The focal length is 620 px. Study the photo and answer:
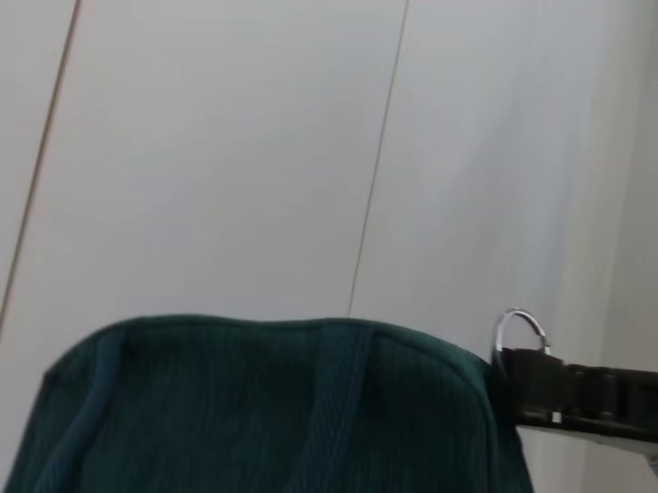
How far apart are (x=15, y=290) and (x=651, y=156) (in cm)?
157.4

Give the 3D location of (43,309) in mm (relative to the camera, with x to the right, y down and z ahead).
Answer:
(-186, 40, 423)

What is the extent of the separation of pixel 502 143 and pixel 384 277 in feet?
1.228

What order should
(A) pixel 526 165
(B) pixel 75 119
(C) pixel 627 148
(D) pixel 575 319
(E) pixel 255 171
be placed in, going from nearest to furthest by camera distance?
(B) pixel 75 119 → (E) pixel 255 171 → (A) pixel 526 165 → (D) pixel 575 319 → (C) pixel 627 148

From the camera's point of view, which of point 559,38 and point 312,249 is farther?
point 559,38

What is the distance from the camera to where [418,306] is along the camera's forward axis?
2.720 feet

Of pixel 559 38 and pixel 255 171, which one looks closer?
pixel 255 171

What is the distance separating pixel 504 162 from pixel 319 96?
47.6 centimetres

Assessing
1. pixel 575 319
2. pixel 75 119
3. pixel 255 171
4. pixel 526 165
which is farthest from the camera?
pixel 575 319

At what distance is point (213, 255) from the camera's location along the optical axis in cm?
53.8

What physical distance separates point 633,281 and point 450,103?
0.929m

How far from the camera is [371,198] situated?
723 mm

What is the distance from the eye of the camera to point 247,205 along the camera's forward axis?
0.564m

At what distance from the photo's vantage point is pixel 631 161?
159.9 centimetres

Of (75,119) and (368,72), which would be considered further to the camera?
(368,72)

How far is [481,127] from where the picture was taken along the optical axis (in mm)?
934

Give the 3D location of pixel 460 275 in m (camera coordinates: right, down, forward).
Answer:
(0.201, 0.038, 0.916)

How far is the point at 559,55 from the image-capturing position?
3.804 feet

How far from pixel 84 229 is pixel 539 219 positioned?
0.906 meters

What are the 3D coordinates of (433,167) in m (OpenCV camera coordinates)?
(0.147, -0.109, 0.830)

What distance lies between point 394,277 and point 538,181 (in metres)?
0.487

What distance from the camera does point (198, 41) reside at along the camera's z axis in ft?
1.653

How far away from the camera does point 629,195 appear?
5.195 ft
